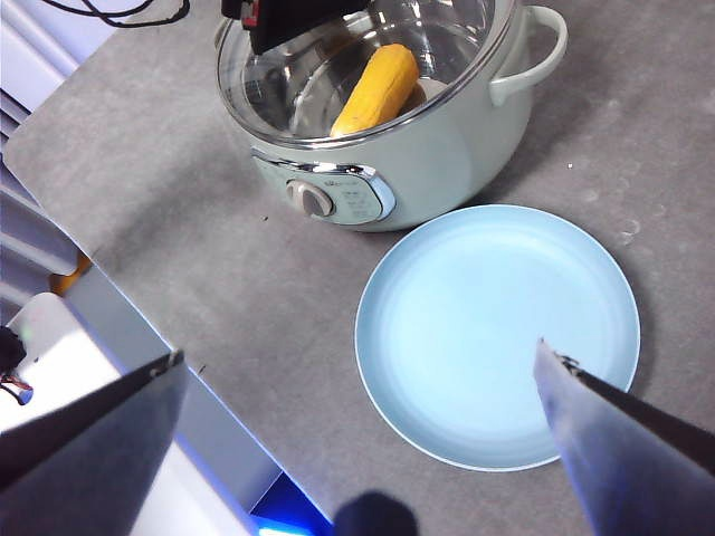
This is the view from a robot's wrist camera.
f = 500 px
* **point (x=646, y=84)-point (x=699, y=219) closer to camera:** point (x=699, y=219)
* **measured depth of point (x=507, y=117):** 37.9cm
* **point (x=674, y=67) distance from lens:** 44.3cm
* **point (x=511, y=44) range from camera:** 34.3cm
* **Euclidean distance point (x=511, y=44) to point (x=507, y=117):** 5.4cm
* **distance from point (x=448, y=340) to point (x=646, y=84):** 28.9cm
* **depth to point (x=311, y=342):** 43.2cm
